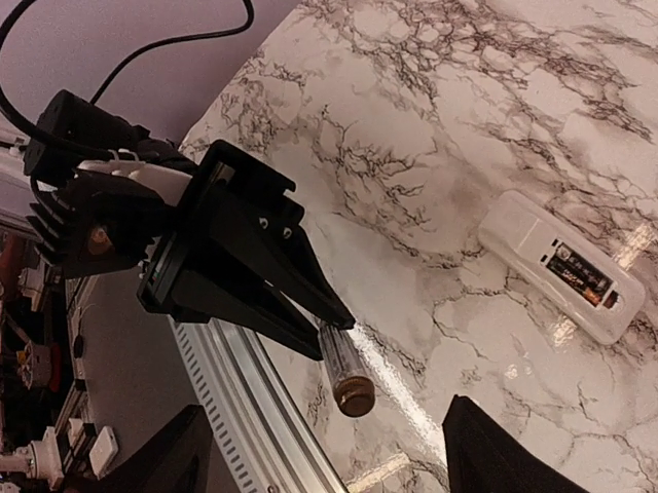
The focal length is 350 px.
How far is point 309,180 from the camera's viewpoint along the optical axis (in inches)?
14.81

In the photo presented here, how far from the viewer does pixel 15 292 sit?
0.921 meters

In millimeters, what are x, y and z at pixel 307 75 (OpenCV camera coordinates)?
(-18, -222, 431)

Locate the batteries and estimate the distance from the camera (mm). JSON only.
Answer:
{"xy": [581, 275], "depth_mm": 191}

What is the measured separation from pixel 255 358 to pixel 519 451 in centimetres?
32.3

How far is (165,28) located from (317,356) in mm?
595

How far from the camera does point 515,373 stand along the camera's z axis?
21.5 cm

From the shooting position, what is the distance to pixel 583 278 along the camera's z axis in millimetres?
189

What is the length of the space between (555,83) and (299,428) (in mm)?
392

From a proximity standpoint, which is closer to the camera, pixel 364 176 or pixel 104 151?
pixel 104 151

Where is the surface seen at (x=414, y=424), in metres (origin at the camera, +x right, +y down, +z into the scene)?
(0.073, 0.141, 0.246)

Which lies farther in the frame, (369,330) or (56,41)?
(56,41)

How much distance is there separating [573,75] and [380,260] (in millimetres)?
246

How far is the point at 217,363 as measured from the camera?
386 millimetres

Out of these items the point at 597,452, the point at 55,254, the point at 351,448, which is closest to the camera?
the point at 55,254

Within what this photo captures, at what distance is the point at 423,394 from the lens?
25.0cm

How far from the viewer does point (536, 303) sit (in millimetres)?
220

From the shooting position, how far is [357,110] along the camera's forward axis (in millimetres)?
364
